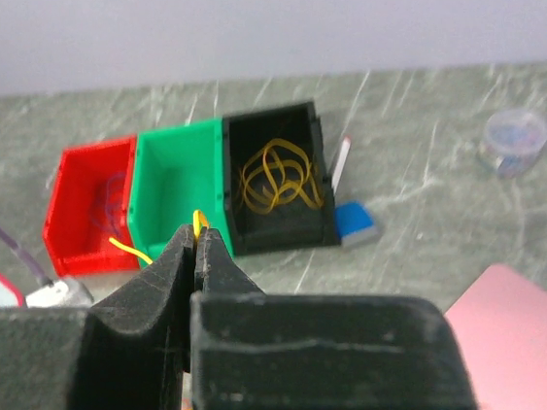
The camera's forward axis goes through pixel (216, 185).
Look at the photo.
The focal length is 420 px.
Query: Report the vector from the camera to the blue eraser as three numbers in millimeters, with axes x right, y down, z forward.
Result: 164, 52, 484
